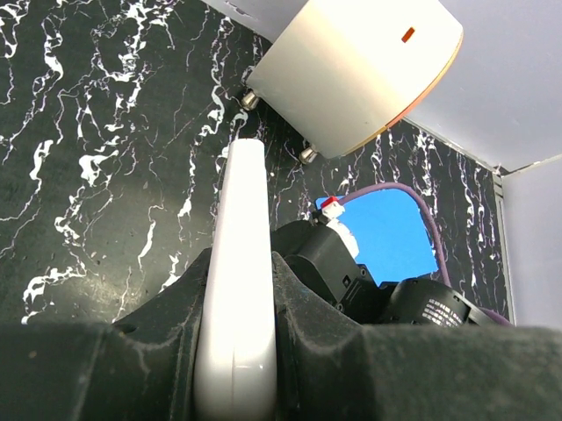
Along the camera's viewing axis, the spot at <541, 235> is 90.1 centimetres out.
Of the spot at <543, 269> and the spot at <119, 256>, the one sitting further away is the spot at <543, 269>.
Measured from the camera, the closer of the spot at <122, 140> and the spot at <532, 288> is the spot at <122, 140>.
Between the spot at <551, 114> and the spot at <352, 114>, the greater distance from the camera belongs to the spot at <551, 114>.
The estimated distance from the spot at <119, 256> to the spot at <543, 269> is 88.4 centimetres.
